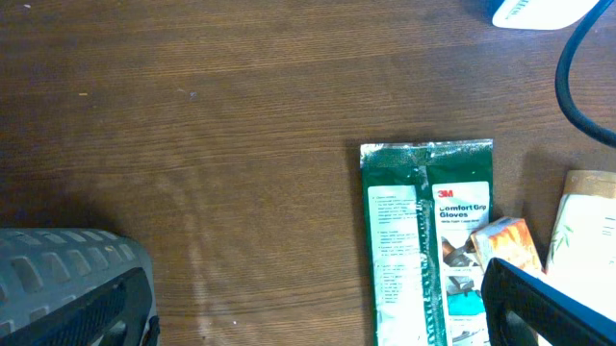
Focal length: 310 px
* **finger-to-grey basket near column 59, row 260 gap (centimeters):** 22
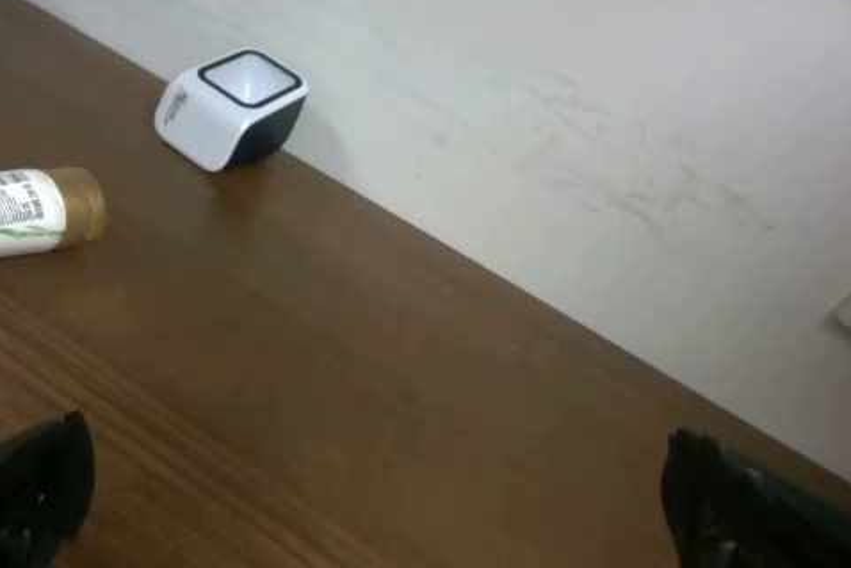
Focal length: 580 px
* **finger-to-tube near column 15, row 212 gap (centimeters):** 29
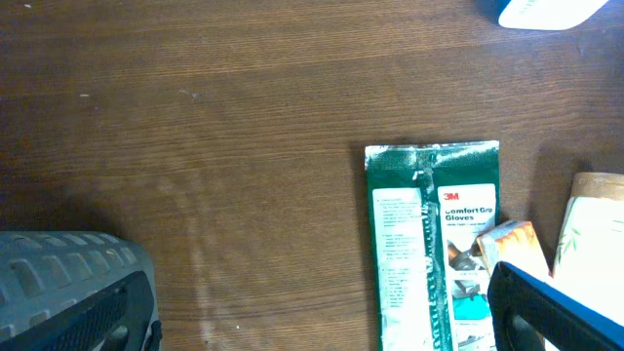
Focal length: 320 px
* **finger-to-grey basket near column 59, row 264 gap (centimeters):** 22
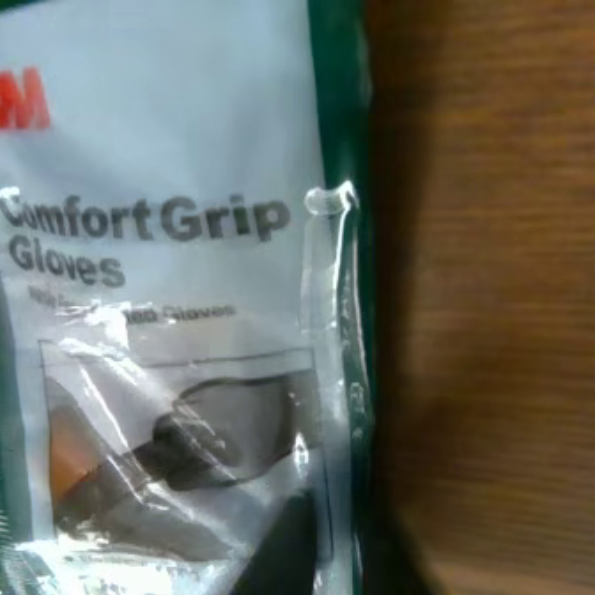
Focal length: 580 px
* **finger-to-glove package near column 75, row 236 gap (centimeters):** 6
